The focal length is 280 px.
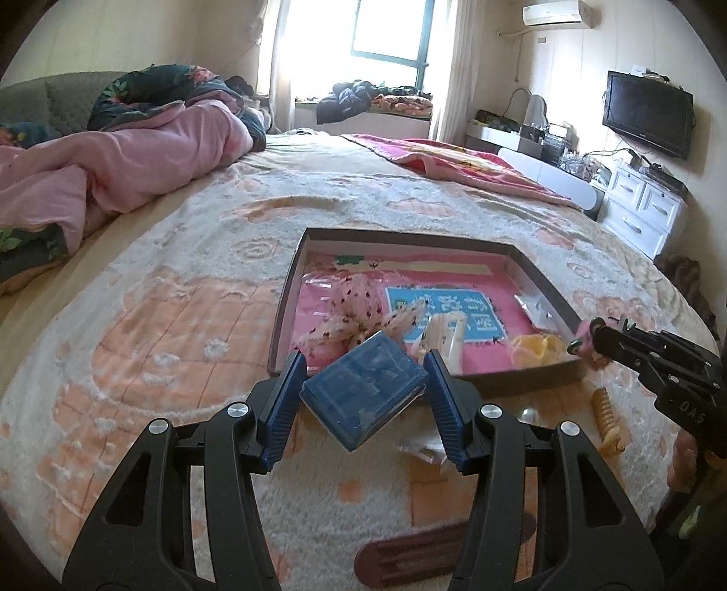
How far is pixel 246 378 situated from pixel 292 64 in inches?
104.61

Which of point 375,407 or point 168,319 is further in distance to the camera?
point 168,319

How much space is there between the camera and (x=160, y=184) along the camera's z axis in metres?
0.48

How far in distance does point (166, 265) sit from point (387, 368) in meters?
0.34

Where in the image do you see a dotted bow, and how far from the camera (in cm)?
(352, 309), 23.2 cm

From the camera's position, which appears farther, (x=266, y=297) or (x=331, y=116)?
(x=331, y=116)

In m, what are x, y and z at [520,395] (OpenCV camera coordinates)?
(0.136, 0.091, 0.201)

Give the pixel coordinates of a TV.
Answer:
(648, 114)

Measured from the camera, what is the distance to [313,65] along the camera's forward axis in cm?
227.7

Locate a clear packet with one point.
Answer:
(539,312)

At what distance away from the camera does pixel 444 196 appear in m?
0.63

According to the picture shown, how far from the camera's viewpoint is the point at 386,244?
36.0 cm

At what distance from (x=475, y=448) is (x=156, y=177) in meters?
0.70

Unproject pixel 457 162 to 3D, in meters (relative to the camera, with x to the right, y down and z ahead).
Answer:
(0.389, -0.524, 1.021)

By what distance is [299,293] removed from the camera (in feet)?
0.94

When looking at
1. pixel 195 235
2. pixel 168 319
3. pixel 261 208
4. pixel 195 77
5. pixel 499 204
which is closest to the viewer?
pixel 168 319

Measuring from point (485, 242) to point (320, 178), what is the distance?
17.34 inches

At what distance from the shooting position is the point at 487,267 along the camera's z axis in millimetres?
372

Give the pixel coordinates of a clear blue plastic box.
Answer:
(366, 393)

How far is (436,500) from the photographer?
0.13 metres

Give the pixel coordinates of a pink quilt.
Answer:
(114, 177)

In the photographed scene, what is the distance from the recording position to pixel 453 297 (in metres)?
0.30

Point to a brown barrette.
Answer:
(423,557)
